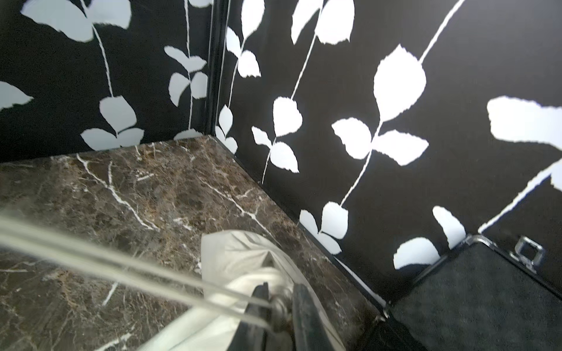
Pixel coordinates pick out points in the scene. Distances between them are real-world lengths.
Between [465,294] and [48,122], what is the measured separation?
2.852 feet

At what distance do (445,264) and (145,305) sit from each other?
0.472m

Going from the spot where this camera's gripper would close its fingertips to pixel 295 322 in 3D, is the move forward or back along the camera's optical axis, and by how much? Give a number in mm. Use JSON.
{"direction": "back", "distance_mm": 26}

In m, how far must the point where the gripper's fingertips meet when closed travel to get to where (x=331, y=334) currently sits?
0.226

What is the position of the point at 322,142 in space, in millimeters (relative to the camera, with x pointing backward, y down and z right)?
(-451, -82, 101)

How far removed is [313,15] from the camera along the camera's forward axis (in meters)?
0.391

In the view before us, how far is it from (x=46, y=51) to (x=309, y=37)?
0.527 m

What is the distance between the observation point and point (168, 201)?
1.470ft

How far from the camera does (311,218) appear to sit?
53.2 centimetres

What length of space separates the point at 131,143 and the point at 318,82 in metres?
0.559

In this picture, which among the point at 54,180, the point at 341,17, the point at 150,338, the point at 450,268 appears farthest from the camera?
the point at 54,180

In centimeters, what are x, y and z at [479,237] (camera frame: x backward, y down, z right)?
(-27.8, 7.5, 28.5)

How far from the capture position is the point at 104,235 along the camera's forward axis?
35.6cm

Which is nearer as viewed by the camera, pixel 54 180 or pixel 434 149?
pixel 434 149

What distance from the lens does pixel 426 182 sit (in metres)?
0.336

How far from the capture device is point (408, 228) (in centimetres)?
37.5

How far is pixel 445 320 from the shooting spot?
318 mm

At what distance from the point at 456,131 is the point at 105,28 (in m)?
0.696

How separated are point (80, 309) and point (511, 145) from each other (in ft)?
2.053

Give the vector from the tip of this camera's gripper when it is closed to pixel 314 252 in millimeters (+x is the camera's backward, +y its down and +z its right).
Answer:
(-376, 111, 87)

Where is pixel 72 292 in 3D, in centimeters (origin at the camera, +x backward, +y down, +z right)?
(-28.6, 15.2, -30.1)

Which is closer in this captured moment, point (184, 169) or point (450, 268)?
point (450, 268)

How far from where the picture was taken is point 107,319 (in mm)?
278

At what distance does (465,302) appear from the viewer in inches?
11.80

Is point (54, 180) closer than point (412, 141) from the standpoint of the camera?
No

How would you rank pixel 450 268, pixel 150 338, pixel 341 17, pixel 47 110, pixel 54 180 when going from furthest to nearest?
pixel 47 110 → pixel 54 180 → pixel 341 17 → pixel 450 268 → pixel 150 338

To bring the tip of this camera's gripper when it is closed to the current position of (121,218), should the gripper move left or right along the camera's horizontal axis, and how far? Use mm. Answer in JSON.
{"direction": "left", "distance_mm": 309}
